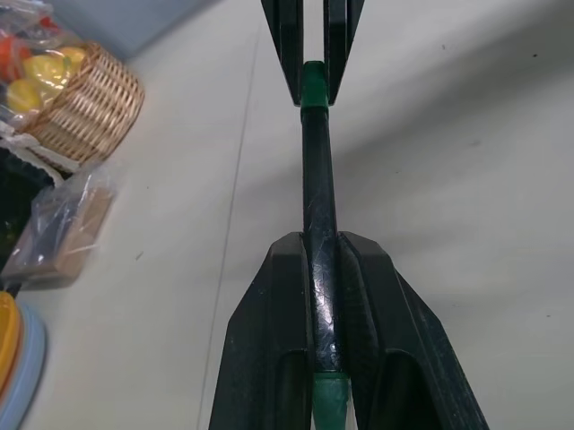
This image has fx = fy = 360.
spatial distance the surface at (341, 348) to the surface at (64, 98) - 553 mm
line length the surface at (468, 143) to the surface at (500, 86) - 44 mm
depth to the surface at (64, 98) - 485 mm
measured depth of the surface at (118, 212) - 435 mm
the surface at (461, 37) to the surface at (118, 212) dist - 398 mm
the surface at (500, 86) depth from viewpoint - 217 mm
